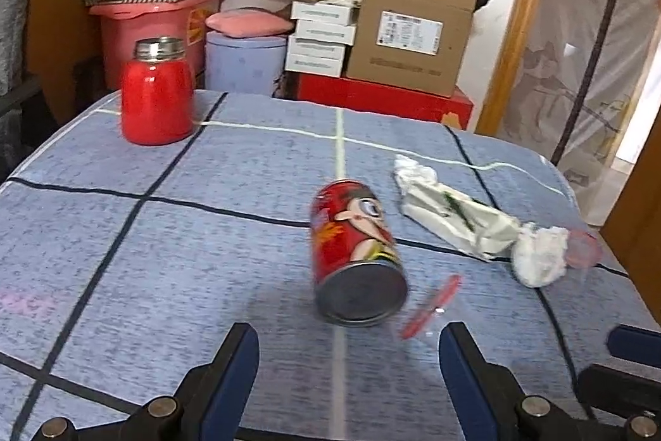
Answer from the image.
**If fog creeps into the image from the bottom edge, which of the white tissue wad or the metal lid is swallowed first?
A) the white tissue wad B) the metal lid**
A

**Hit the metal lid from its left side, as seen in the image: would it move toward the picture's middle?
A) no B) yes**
B

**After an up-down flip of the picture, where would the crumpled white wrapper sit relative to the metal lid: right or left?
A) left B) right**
B

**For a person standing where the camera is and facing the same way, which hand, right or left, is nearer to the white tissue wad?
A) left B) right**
B

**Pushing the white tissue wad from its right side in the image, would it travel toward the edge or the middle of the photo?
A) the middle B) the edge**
A

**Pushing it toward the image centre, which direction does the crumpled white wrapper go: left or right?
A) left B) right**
A

